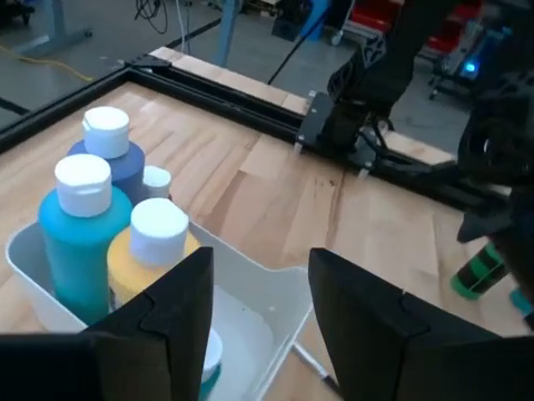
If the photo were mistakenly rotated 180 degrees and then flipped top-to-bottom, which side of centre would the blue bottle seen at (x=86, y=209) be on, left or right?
right
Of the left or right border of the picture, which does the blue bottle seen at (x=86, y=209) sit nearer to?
left
